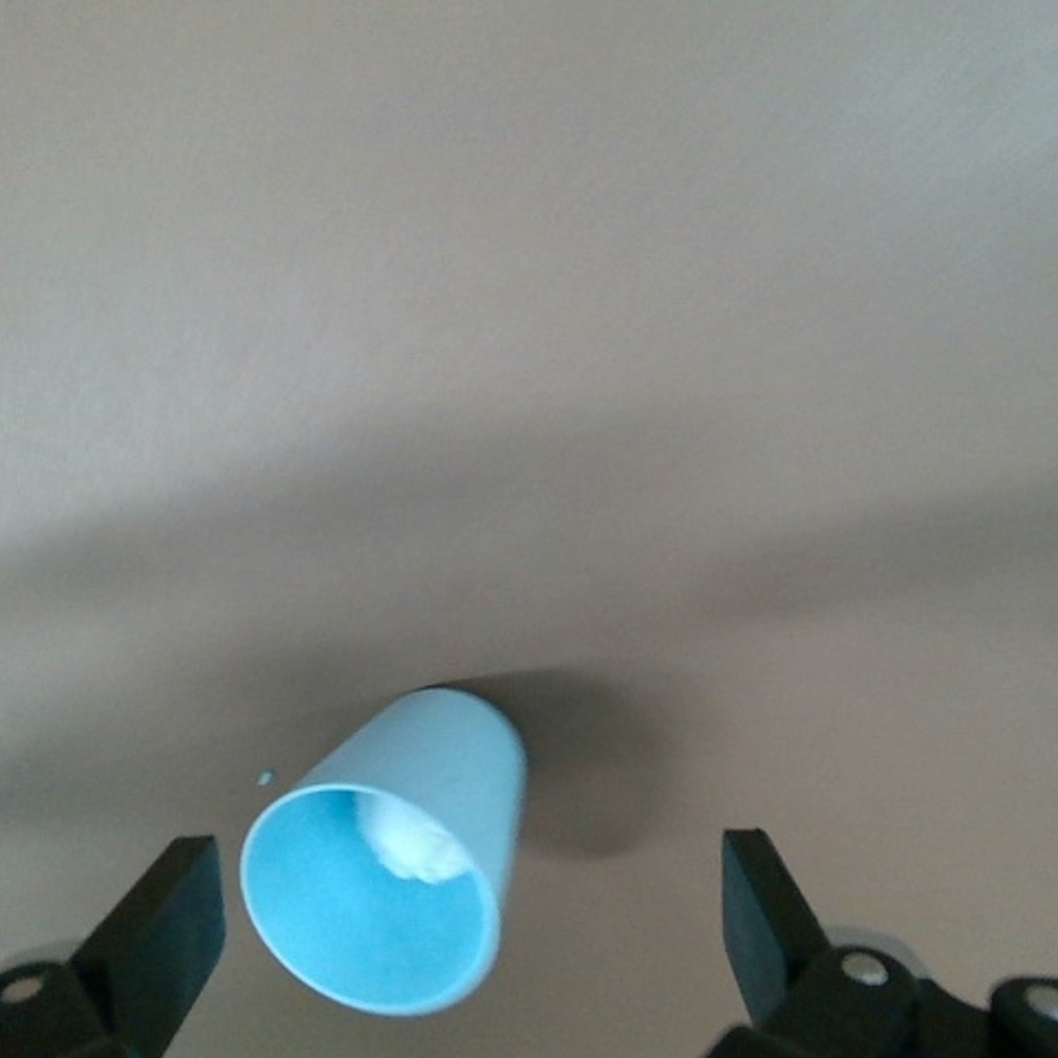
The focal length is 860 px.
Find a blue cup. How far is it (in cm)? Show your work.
Location: (378, 869)
Edges: (352, 1007), (403, 698)
Span in the image = sqrt((403 - 352)^2 + (1007 - 698)^2) = 313 px
Actual span ≈ 9.3 cm
Distance = focal length * actual span / span in the image = 860 * 9.3 / 313 = 25.6 cm
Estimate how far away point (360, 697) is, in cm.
31.6
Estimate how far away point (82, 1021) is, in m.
0.095
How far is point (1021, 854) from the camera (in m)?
0.280
